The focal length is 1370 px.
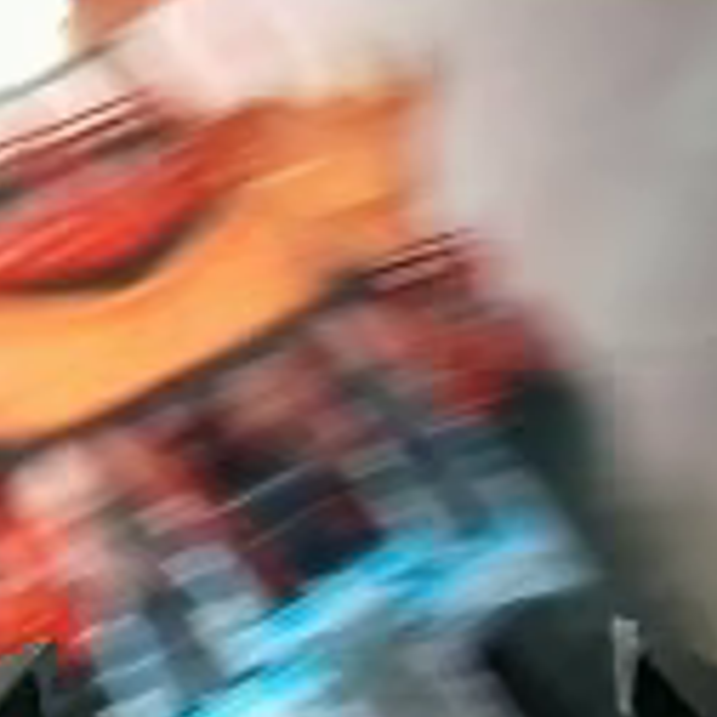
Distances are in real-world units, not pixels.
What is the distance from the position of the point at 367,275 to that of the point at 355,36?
77 millimetres

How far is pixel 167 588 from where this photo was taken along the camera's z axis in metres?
0.384

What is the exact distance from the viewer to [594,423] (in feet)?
1.536

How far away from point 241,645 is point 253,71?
17.5cm

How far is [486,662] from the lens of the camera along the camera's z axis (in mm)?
428

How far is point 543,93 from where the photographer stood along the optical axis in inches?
19.45

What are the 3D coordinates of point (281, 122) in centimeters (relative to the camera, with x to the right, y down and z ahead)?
(-2.4, -7.3, 43.0)

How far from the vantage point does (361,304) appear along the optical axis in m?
0.432

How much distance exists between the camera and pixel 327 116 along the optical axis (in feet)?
1.437

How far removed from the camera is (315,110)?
1.431 ft

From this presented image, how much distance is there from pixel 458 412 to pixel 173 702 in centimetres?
13.2

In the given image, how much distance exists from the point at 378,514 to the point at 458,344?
0.211 feet

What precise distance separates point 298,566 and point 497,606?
0.071 meters

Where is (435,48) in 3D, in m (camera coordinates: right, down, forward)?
(0.025, -0.101, 0.461)

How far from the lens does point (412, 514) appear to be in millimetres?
426

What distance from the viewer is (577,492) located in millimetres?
458

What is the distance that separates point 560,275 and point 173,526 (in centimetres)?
16.7

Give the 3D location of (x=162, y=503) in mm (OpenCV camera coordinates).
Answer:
(-56, 41, 388)
